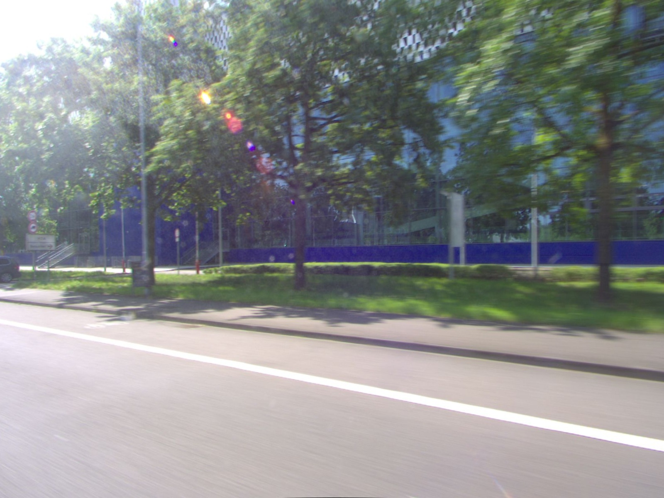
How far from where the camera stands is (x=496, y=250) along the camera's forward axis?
3191 cm

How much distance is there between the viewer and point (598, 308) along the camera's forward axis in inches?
411

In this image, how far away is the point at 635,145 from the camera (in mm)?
10107

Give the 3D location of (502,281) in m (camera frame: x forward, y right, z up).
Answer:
(17.22, 7.21, -1.35)

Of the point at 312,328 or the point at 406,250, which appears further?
the point at 406,250

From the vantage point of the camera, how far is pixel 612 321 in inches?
296

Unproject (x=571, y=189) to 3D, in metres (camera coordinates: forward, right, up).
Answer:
(14.19, 8.31, 2.00)

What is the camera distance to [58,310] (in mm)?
12505

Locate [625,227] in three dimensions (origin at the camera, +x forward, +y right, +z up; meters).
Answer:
(27.52, 19.79, 1.39)

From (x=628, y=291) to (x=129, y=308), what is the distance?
638 inches

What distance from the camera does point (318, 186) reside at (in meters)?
16.9

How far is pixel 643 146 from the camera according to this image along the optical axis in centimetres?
1081

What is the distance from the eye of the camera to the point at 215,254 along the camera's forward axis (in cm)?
4625

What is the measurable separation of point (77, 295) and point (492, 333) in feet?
50.8

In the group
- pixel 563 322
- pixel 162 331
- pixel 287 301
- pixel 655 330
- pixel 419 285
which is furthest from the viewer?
pixel 419 285

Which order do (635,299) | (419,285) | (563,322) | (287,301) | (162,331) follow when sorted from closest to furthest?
1. (563,322)
2. (162,331)
3. (287,301)
4. (635,299)
5. (419,285)

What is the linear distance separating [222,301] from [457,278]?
37.9 feet

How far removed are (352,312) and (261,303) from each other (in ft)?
10.5

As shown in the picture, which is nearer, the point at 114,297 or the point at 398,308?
the point at 398,308

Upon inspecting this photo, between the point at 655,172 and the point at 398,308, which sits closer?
the point at 398,308

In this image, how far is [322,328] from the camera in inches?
320

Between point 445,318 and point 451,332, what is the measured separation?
1.34 meters

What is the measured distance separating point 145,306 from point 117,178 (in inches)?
464
